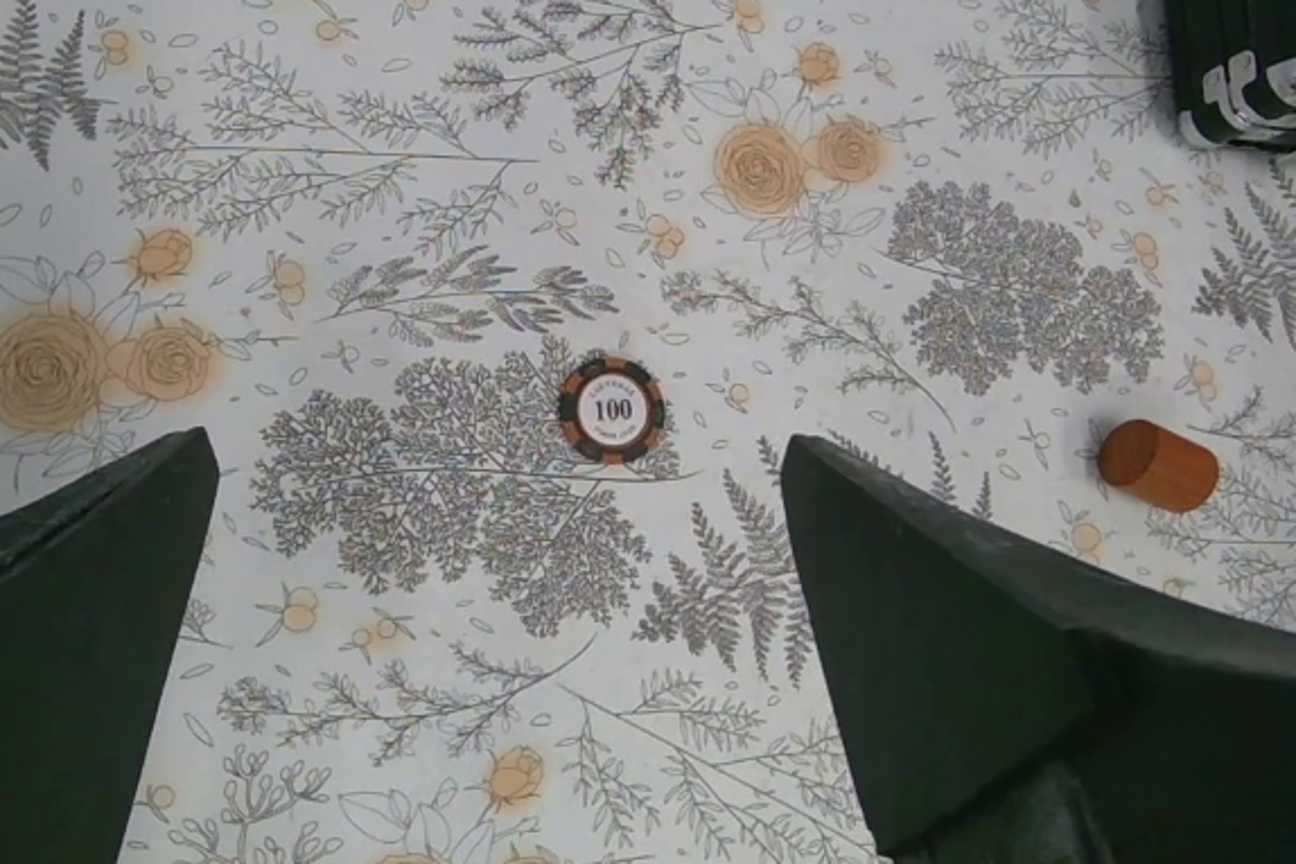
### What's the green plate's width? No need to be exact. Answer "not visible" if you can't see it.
not visible

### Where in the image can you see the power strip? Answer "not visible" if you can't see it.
not visible

### Check whether the camera can see a brown block.
Yes.

